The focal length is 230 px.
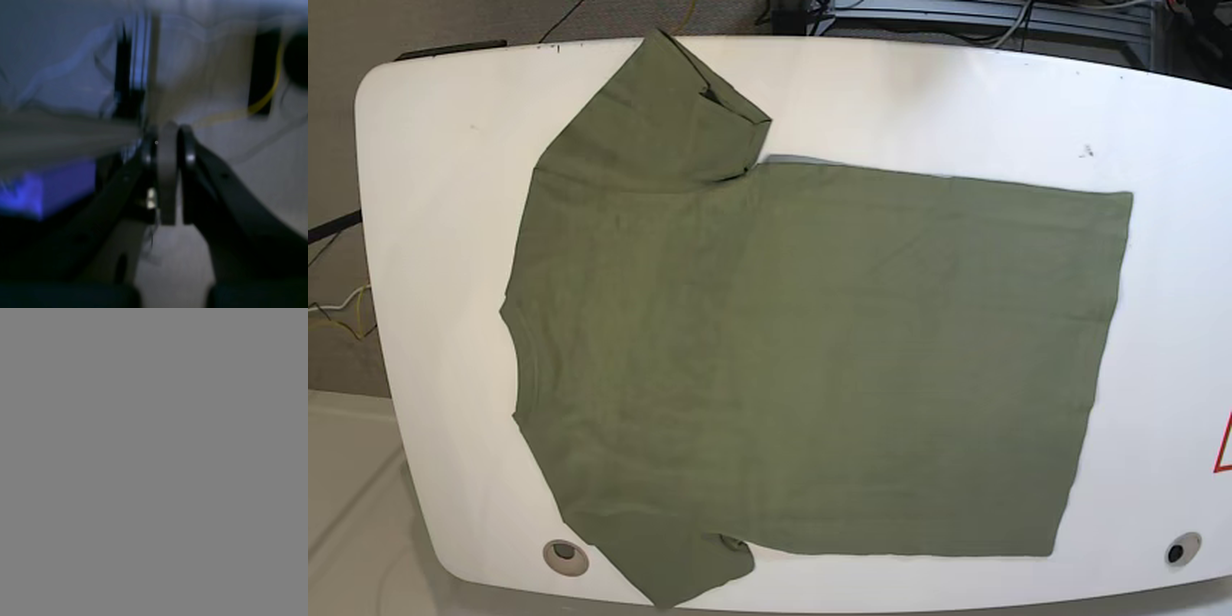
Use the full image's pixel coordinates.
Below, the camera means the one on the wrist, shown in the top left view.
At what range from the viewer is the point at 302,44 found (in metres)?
0.789

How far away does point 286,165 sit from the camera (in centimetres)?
84.0

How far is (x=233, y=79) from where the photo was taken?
0.829 m

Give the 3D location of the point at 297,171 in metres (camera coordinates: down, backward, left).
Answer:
(0.067, -0.838, -0.543)

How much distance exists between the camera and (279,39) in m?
0.795

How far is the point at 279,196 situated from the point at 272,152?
0.559 ft

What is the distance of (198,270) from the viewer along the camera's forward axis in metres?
0.912

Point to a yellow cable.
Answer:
[265, 100]

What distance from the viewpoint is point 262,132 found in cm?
84.0

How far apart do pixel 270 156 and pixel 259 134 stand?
0.094 metres

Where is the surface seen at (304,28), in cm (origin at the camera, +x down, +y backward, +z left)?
(-44.8, -78.1, -53.5)

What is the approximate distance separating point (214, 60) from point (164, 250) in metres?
0.741

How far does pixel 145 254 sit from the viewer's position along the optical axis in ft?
3.040

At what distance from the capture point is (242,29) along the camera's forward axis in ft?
2.635

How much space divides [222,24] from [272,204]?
0.688 metres
